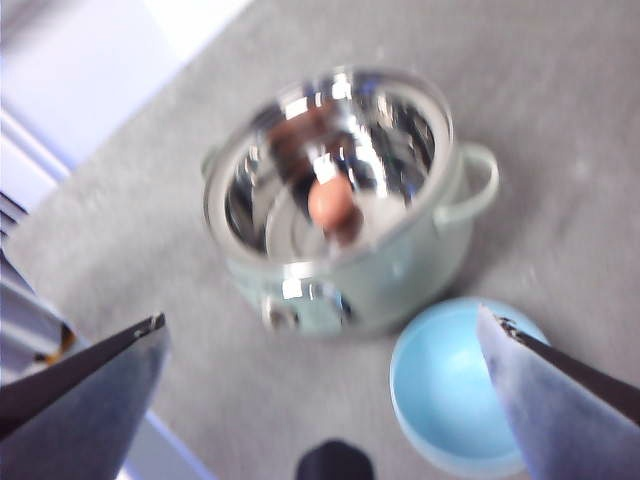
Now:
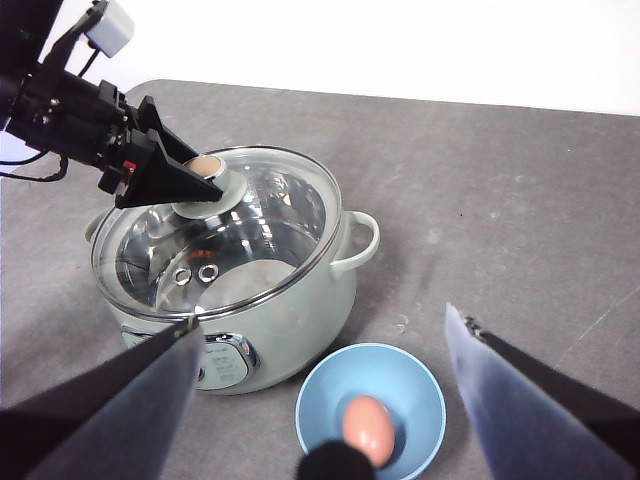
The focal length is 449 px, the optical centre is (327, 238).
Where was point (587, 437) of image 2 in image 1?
on the gripper
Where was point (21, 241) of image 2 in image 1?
[161, 164]
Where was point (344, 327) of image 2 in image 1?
[456, 275]
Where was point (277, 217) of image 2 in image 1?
[386, 148]
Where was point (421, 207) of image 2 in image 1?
[571, 128]
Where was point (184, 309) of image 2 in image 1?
[291, 245]
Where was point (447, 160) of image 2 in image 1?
[616, 62]
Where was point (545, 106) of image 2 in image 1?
out of view
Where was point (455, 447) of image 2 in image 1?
hidden
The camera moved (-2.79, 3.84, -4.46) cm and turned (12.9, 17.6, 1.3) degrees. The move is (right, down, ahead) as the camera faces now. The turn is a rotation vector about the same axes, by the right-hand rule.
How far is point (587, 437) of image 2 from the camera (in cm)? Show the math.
In image 1: it moves with the camera, so can't triangulate
Estimated depth ≈ 7.6 cm
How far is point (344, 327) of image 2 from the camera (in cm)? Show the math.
In image 1: (456, 275)
Lens distortion: small
Corrected for the turn = (456, 275) rotated by (-12.9, -17.6, -1.3) degrees = (319, 376)
Parallax in y = 376 − 327 = 49 px
Pixels from centre = 376 − 238 = 138 px
Depth = (focal length × move down − pixels from centre × move ahead) ÷ parallax = (449 × 3.84 − 138 × (-4.46)) ÷ 49 = (1724.16 − (-615.48)) ÷ 49 = 2339.64 ÷ 49 = 47.7 cm
